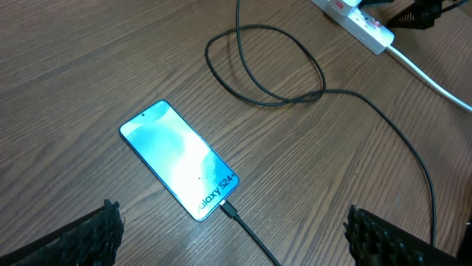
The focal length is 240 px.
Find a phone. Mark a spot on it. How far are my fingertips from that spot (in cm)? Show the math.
Where the fingertips would meet: at (234, 218), depth ≈ 9.5 cm
Phone: at (195, 174), depth ≈ 30.2 cm
Ahead = object depth − fingertip depth = 30.2 − 9.5 = 20.7 cm
Right of the fingertips ≈ -5.1 cm
Down from the fingertips ≈ 1.8 cm
Straight-line distance = √(ahead² + right² + down²) = √(20.7² + (-5.1)² + 1.8²) = 21.4 cm
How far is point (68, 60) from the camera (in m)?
0.34
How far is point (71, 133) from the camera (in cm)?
29.7
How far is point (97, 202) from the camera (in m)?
0.27
